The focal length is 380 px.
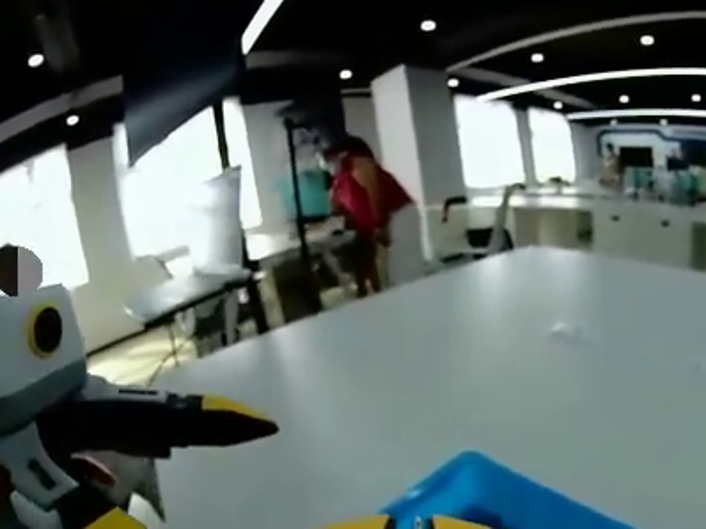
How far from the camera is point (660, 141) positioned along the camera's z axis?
3961mm

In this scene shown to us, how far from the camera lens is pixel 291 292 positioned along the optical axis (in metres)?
2.71

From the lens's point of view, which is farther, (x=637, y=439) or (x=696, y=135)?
(x=696, y=135)

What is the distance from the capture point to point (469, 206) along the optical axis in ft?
10.59

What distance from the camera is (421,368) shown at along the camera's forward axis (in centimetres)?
48.5

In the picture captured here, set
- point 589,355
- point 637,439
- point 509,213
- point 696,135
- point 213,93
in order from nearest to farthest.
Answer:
point 637,439 → point 589,355 → point 213,93 → point 509,213 → point 696,135

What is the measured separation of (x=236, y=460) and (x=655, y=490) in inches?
16.04

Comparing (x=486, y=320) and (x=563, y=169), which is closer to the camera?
(x=486, y=320)

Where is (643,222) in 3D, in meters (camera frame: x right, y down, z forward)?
(1.808, -0.358, 1.873)

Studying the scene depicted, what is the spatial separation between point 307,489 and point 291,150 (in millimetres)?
1849

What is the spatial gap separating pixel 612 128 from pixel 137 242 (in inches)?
263.07

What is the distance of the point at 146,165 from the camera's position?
3.58m

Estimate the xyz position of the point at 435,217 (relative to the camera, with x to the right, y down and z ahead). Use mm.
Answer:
(804, -479, 3665)

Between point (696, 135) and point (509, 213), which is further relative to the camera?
point (696, 135)

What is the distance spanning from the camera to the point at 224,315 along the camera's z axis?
80.94 inches

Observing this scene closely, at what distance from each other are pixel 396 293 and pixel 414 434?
1.678 ft

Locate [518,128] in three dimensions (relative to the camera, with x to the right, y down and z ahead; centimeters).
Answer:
(246.0, -221.7, 519.8)

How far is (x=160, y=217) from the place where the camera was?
3.70 meters

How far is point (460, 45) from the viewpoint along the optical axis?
11.095 ft

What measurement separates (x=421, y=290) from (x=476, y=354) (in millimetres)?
362

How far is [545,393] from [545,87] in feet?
18.05

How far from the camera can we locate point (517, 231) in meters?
3.01

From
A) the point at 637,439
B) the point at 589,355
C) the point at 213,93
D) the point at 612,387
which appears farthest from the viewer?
the point at 213,93
